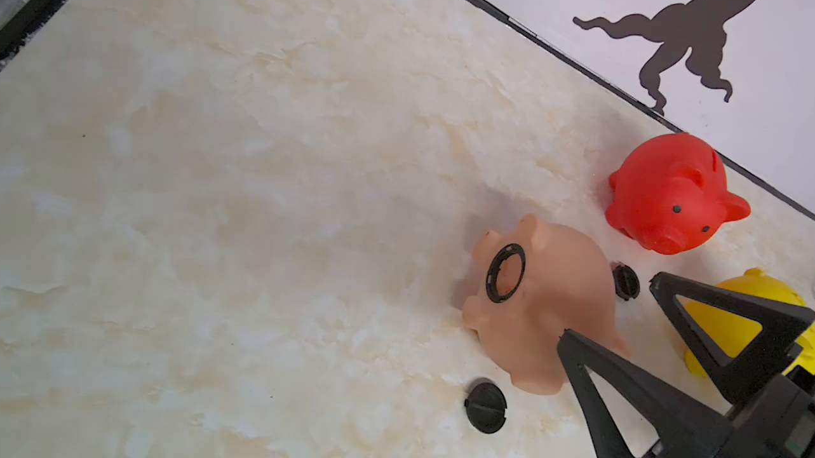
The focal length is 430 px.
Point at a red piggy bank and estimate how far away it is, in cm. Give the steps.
Location: (673, 204)
Edge pixels: (637, 147), (698, 245)
Apparent size = sqrt((698 - 637)^2 + (245 - 147)^2) = 115 px
Physical size: about 11.1 cm
Distance = focal length * physical size / apparent size = 430 * 11.1 / 115 = 41.5 cm
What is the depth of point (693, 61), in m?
0.564
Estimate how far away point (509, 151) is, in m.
0.448
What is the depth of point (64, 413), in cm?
23.8
